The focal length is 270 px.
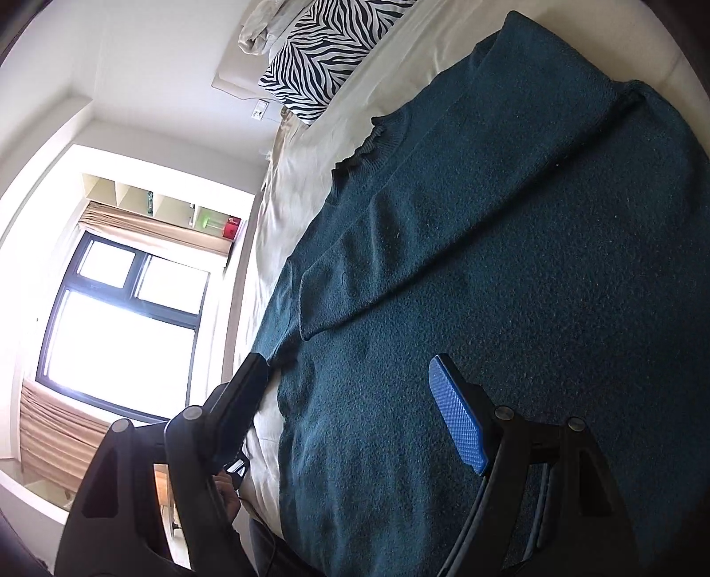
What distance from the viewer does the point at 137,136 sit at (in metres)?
1.554

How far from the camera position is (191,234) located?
226.4 cm

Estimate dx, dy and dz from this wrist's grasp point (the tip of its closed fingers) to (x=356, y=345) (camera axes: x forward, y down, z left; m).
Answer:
(0.111, 0.016, -0.007)

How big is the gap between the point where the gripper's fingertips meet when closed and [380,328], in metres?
0.092

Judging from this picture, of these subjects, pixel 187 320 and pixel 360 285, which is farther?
pixel 187 320

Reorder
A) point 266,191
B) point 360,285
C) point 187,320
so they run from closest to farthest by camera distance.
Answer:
point 360,285 → point 266,191 → point 187,320

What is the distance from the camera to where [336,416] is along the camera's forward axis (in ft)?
0.767

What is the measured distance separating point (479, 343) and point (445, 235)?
0.077 m

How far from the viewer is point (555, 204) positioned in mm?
107

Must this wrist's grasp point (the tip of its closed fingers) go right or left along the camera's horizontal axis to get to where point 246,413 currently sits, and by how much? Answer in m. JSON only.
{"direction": "left", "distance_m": 0.036}

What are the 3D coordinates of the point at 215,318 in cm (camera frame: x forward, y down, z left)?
(195.5, 24.4, 102.2)

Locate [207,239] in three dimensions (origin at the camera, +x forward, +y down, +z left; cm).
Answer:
(232.6, -44.3, 132.3)

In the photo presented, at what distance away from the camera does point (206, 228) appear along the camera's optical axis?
233.8 centimetres

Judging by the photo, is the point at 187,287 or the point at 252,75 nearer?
the point at 252,75

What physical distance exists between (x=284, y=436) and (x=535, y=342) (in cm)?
31.5

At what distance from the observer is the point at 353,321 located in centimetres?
25.1

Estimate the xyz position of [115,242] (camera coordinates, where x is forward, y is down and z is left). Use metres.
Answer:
(2.043, -0.455, 2.391)

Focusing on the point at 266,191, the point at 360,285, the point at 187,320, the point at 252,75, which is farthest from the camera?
the point at 187,320

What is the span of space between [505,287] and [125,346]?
8.707 ft

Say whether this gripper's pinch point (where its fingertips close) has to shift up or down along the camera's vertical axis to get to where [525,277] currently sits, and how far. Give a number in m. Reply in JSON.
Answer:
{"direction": "up", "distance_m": 0.041}

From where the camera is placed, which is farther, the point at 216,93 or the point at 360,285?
the point at 216,93

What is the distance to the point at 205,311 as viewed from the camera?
225.2 centimetres

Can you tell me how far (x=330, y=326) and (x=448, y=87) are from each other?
275mm

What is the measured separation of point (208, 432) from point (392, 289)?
6.71 inches

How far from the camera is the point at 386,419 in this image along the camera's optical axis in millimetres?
179

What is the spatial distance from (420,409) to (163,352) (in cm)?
250.9

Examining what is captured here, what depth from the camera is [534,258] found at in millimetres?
117
